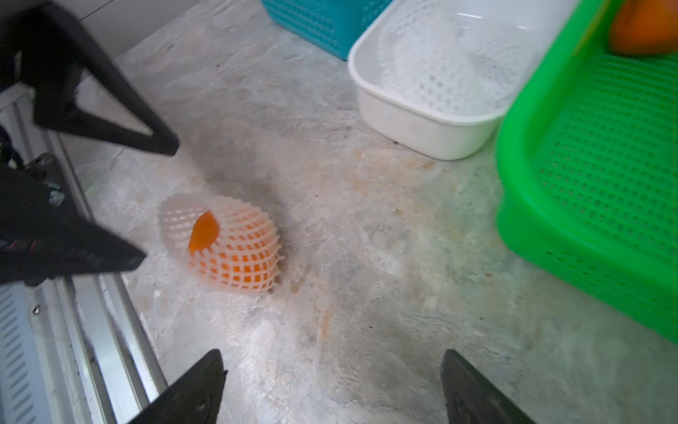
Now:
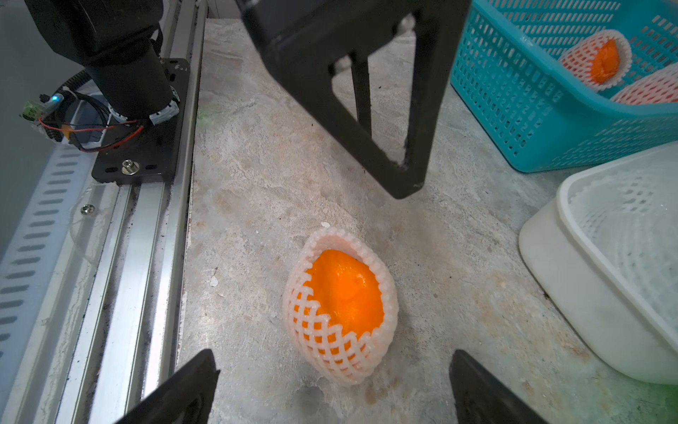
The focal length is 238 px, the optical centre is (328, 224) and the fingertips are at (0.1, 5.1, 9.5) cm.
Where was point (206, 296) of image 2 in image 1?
[156, 305]
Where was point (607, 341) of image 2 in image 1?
[429, 145]
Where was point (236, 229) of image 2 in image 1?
[155, 249]
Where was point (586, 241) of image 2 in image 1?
[374, 88]
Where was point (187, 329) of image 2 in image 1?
[154, 334]
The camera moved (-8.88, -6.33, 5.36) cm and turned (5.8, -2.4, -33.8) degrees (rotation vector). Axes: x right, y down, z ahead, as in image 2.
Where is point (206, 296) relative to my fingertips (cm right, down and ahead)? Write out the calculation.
Same point in image 1: (156, 305)
Lens distortion: small
With the camera's turn undone = (156, 305) rotated by (-5.8, 2.4, 33.8) degrees = (145, 221)
Disparity in y = 221 - 296 = -75 px
Pixels from centre = 221 - 224 = -3 px
Depth = (focal length * move down - pixels from centre * move ahead) / disparity = (238 * (-6.33) - (-3) * 5.36) / (-75) = (-1506.54 - (-16.08)) / (-75) = -1490.46 / (-75) = 19.9 cm
Right of the camera ≈ -10.2 cm
Down from the camera ≈ 5.6 cm
From the fingertips = (right, down, depth) - fingertips = (-10.2, 5.6, 19.9) - (0.1, 5.1, 9.5) = (-10.3, 0.5, 10.4) cm
Between the fingers? no
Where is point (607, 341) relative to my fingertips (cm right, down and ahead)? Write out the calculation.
Same point in image 1: (429, 145)
Lens distortion: small
With the camera's turn undone = (429, 145) rotated by (-5.8, 2.4, 33.8) degrees = (459, 240)
Disparity in x = 459 - 607 = -148 px
Pixels from centre = 459 - 328 = 131 px
Depth = (focal length * move right - pixels from centre * move ahead) / disparity = (238 * (-8.88) - 131 * 5.36) / (-148) = (-2113.44 - 702.16) / (-148) = -2815.6 / (-148) = 19.0 cm
Right of the camera ≈ 22.4 cm
Down from the camera ≈ 8.6 cm
From the fingertips = (right, down, depth) - fingertips = (22.4, 8.6, 19.0) - (0.1, 5.1, 9.5) = (22.3, 3.5, 9.5) cm
Between the fingers? no
